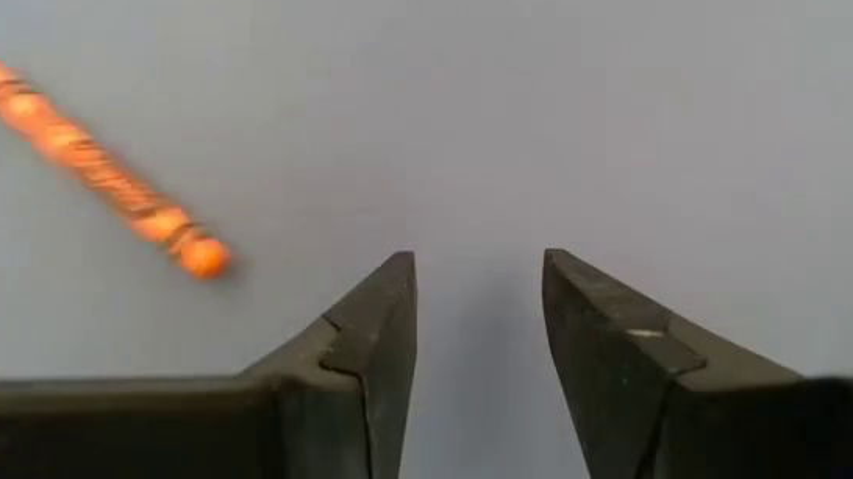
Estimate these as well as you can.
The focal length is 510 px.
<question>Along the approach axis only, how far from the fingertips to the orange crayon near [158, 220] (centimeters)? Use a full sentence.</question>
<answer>In the pointing direction, the distance still to close between the jaws and the orange crayon near [158, 220] is 1.4 cm.</answer>
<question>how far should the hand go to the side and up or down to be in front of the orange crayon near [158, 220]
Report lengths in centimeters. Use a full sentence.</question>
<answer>Before approaching the orange crayon near [158, 220], the arm must first move 7.4 cm to the left and 0.9 cm up.</answer>
